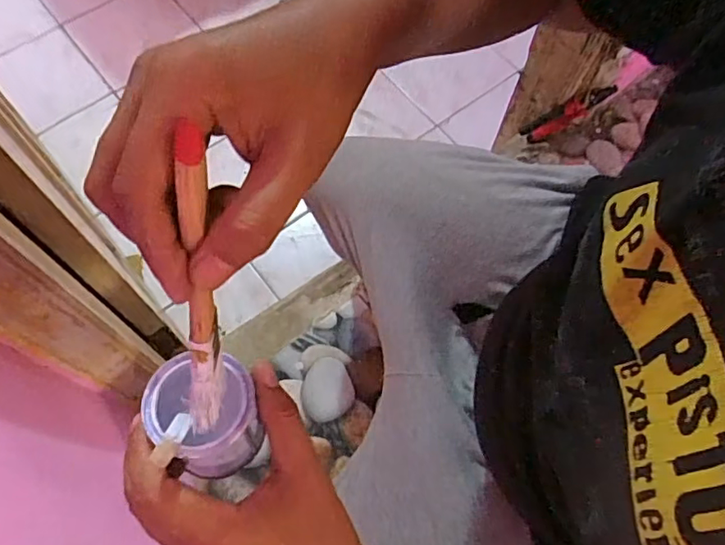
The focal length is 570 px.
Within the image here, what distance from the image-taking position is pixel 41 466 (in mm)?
426

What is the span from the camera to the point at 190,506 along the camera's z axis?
0.902 ft

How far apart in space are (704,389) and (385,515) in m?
0.341

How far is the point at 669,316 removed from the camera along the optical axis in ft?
0.968

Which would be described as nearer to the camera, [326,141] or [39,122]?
[326,141]

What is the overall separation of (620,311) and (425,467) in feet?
0.957

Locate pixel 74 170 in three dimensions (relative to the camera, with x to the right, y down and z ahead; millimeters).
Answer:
(-742, -263, 1474)

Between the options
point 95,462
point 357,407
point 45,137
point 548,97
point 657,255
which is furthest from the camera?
point 45,137

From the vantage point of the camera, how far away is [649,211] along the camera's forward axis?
0.994ft

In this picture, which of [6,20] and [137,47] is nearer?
[137,47]

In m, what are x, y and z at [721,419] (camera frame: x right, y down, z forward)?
(0.160, 0.066, 0.256)

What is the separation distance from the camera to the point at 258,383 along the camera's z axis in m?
0.310

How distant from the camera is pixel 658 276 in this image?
30.0cm

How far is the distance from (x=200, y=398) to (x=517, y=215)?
40.1 cm

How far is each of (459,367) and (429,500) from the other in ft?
0.446

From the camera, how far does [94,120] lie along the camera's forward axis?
1449 millimetres

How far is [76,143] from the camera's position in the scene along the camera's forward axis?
145.9cm

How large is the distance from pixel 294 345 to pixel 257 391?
0.600 m

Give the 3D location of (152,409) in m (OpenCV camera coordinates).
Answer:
(-0.109, 0.071, 0.297)

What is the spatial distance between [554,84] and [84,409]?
2.950 feet

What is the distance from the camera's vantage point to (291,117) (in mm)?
215

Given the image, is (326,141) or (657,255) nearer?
(326,141)

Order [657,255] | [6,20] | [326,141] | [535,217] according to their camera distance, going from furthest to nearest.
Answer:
1. [6,20]
2. [535,217]
3. [657,255]
4. [326,141]
